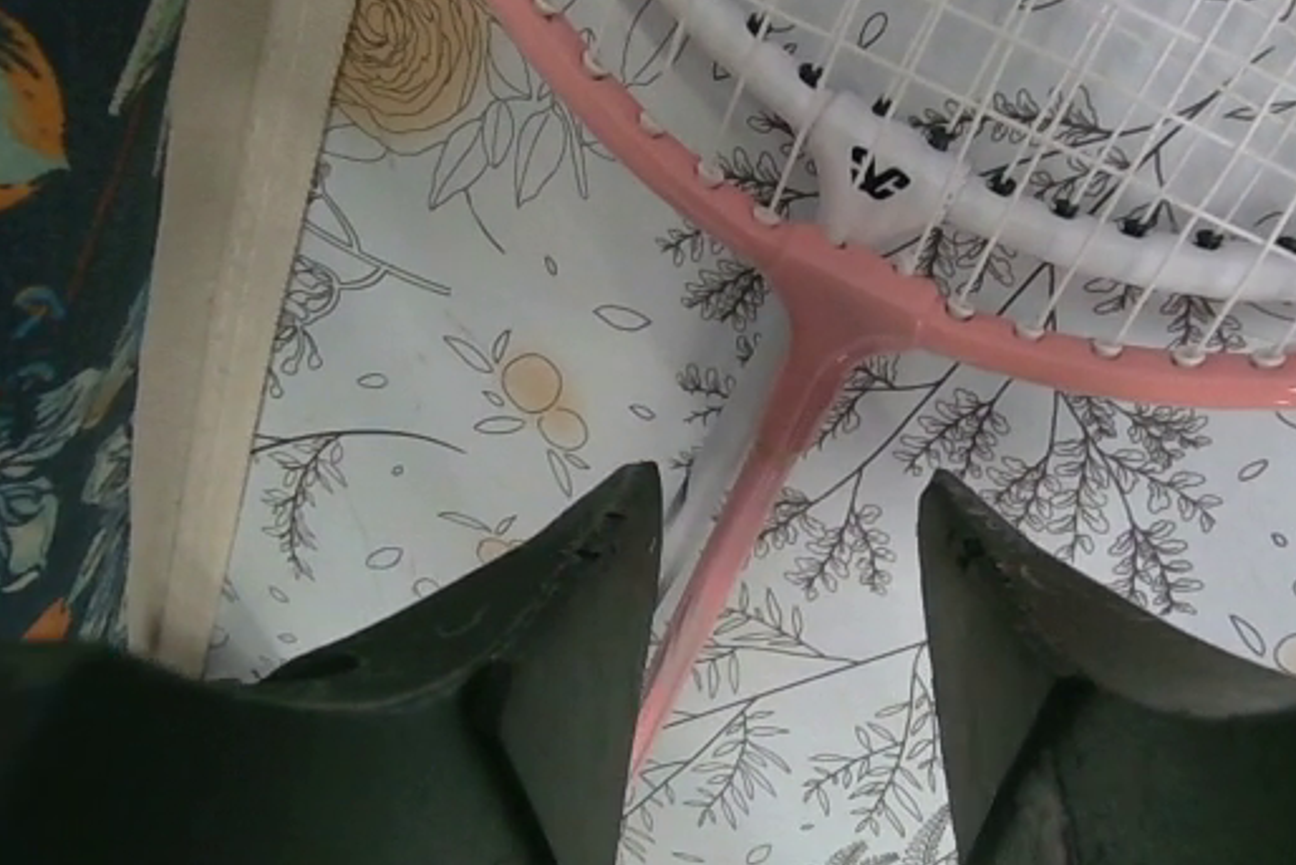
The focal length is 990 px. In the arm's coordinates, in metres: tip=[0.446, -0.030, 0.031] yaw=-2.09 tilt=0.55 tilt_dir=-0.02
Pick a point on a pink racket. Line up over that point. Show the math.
Pink racket: pixel (1216, 109)
Going straight down, the gripper lands at: (794, 476)
Error right in the image ≈ 0.054 m
Error up in the image ≈ 0.057 m
Image right, in the arm's axes = (cos(yaw), sin(yaw)) = (cos(-2.09), sin(-2.09)) = (-0.496, -0.868)
Image up, in the arm's axes = (-sin(yaw), cos(yaw)) = (0.868, -0.496)
Move = error right * image right + error up * image up = 0.054 * (-0.496, -0.868) + 0.057 * (0.868, -0.496) = (0.023, -0.075) m
Target = tip + move = (0.446, -0.030) + (0.023, -0.075) = (0.469, -0.105) m
Distance to move = sqrt(0.023^2 + (-0.075)^2) = 0.078 m
Lined up before the move (within 0.02 m)? 0.078 >= 0.02, so no
